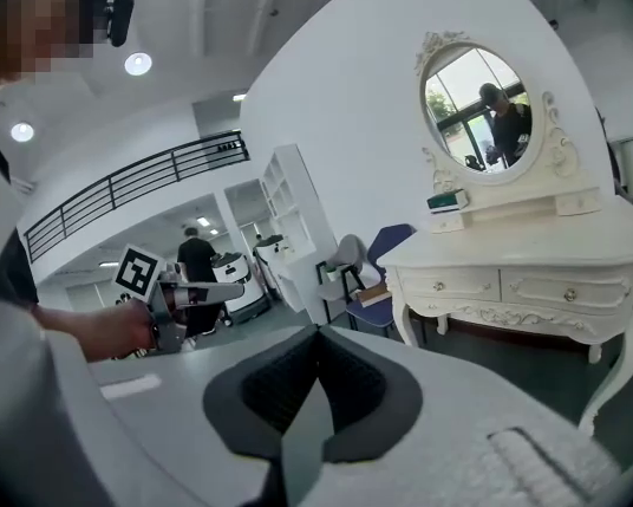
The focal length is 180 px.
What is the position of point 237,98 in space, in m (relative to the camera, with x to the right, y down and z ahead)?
(-1.921, -3.676, 3.243)

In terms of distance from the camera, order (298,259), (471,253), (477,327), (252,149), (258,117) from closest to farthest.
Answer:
(471,253) < (477,327) < (298,259) < (258,117) < (252,149)

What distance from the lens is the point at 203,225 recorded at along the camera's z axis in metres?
3.809

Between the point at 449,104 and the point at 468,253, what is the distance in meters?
0.645

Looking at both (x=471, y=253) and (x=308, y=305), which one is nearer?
(x=471, y=253)

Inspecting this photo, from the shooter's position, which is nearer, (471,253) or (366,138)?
(471,253)

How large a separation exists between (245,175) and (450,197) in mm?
3374

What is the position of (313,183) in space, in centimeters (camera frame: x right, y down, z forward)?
(-3.1, -68.6, 168.7)

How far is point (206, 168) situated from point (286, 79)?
2595 millimetres

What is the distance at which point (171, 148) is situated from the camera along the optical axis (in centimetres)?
264.4

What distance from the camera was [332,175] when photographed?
139.3 centimetres

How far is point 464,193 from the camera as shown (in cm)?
61.0

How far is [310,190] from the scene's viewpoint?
1.704m

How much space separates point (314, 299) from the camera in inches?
67.77

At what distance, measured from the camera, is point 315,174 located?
1580mm

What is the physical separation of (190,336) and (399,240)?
1.111 m

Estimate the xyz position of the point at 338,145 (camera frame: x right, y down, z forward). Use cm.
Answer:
(15.9, -78.8, 118.1)

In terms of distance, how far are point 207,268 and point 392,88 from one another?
2884mm

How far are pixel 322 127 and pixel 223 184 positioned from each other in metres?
2.512

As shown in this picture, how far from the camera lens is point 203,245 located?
2482mm

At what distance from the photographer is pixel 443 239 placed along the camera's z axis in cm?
65.6

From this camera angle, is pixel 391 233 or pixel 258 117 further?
pixel 258 117

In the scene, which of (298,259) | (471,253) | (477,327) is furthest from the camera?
(298,259)
